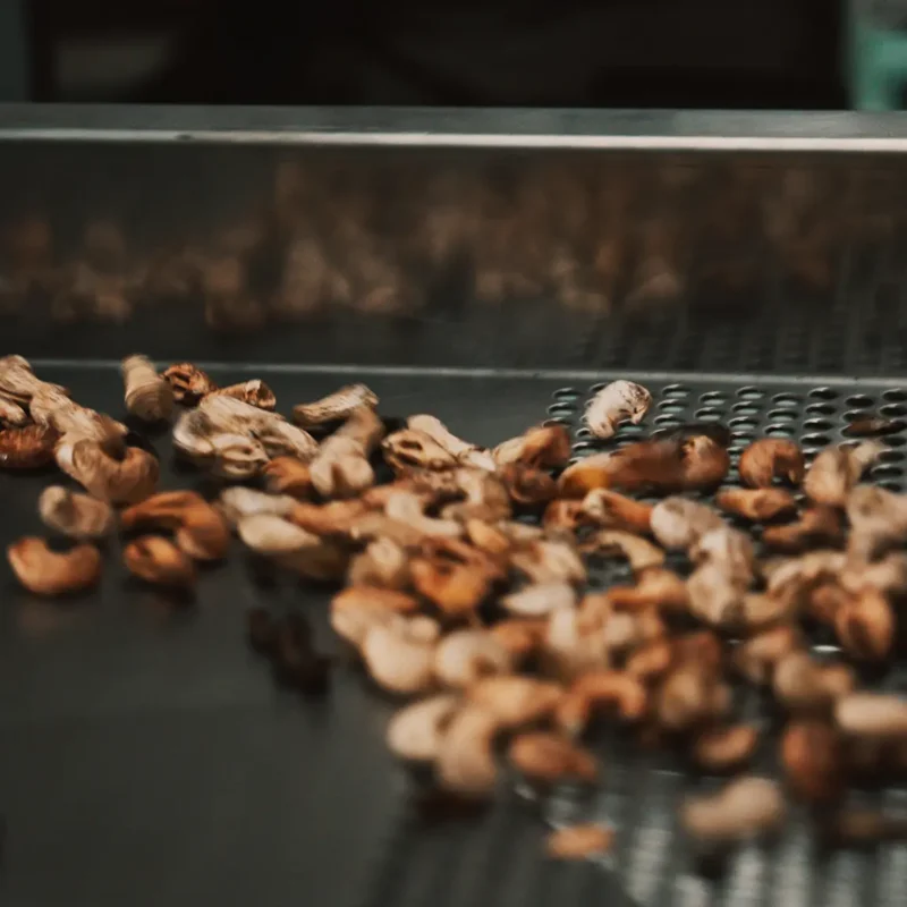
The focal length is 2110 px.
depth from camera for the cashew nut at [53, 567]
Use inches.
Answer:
Maybe 21.2 in.
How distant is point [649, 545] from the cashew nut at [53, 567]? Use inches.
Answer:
6.0 in
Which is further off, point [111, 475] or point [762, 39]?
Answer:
Point [762, 39] is further away.
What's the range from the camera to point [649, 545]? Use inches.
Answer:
About 21.1 in.
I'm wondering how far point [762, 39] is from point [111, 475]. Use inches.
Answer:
Looks like 12.3 in.
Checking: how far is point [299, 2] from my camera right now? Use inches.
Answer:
About 29.9 in from the camera.
